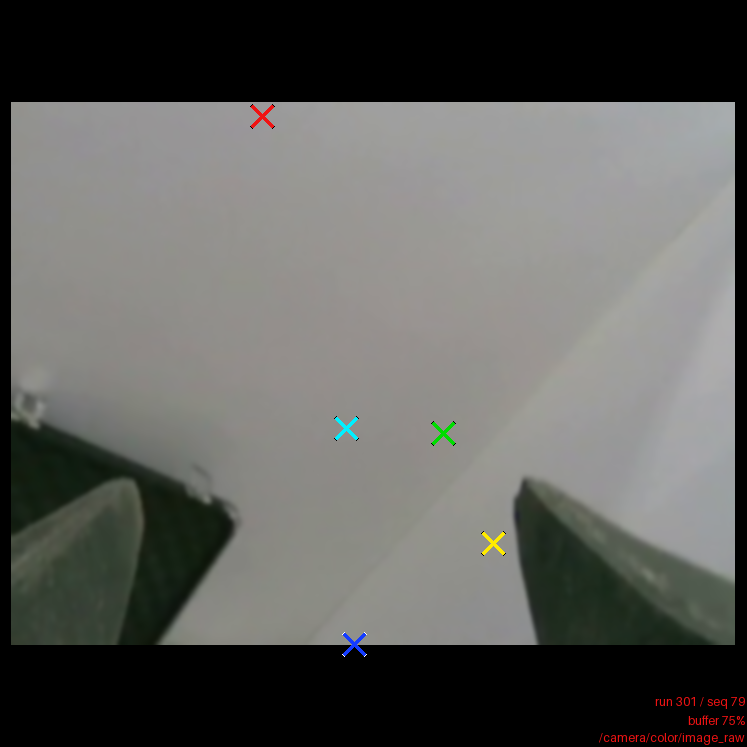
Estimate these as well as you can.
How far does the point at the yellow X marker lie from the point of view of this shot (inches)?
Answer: 32.7 in.
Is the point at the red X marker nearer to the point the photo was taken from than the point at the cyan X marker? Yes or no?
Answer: Yes.
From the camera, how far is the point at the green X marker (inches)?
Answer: 34.5 in.
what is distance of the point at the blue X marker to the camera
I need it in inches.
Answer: 36.1 in.
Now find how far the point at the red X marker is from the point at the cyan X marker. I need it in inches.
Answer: 13.6 in.
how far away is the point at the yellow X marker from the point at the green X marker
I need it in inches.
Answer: 5.4 in.
